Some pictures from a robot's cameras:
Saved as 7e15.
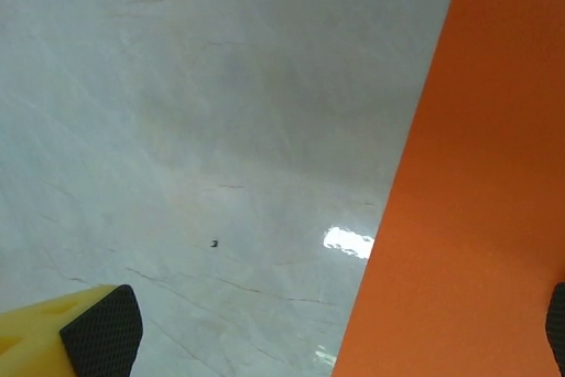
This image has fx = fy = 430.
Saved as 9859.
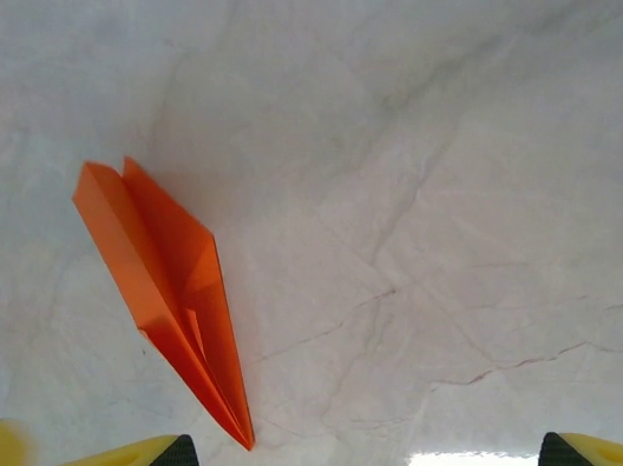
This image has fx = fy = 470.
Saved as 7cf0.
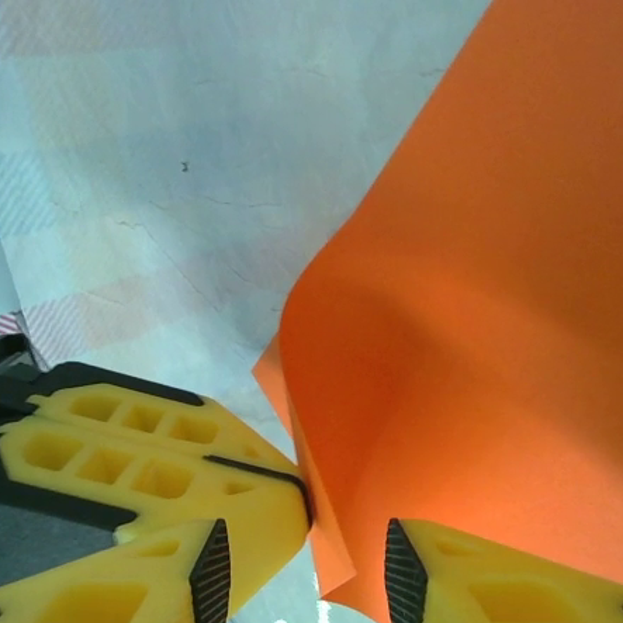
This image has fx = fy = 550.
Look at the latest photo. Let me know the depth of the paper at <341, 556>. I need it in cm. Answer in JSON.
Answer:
{"result_cm": 12.4}
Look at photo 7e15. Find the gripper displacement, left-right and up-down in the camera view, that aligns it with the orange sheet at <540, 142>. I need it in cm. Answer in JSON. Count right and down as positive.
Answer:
{"right_cm": 4.0, "down_cm": -3.4}
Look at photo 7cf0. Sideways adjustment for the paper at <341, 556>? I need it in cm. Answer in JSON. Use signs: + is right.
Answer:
{"right_cm": 0.8}
